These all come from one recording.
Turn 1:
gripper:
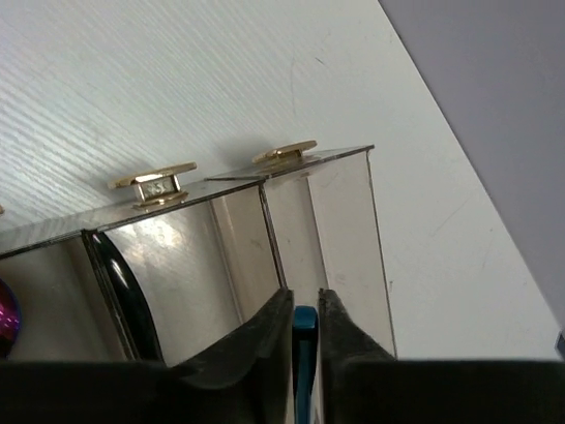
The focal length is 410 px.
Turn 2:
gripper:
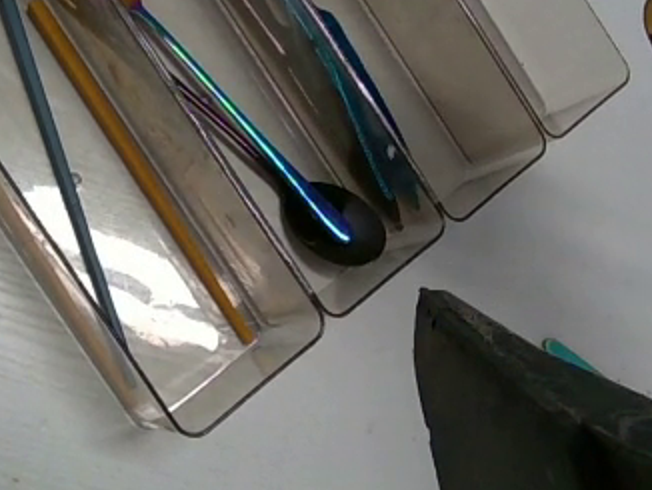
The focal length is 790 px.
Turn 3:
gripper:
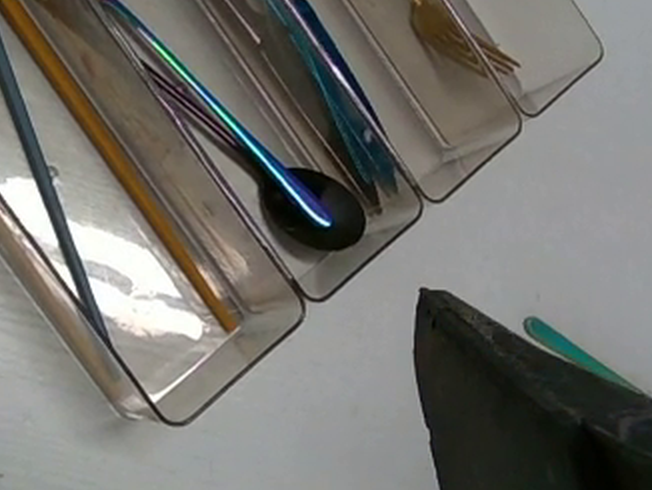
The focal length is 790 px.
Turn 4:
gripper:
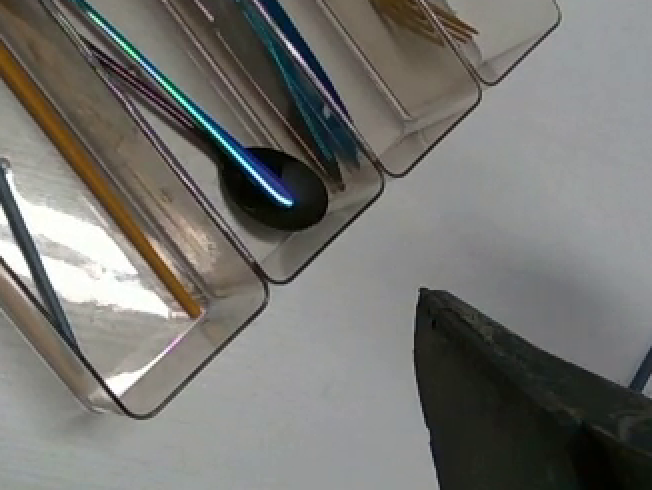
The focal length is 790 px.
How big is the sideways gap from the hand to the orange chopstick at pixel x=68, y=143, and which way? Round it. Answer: Left: 6 cm.
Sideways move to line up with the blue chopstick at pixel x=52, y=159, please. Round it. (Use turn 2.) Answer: Left: 7 cm.
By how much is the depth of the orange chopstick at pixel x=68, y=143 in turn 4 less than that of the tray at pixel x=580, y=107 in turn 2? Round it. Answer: 8 cm.
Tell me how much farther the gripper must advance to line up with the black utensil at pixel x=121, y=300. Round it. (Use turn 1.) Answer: 3 cm.
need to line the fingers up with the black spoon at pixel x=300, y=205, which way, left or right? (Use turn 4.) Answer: Right.
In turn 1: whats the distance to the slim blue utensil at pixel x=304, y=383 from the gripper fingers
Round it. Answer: 3 cm.
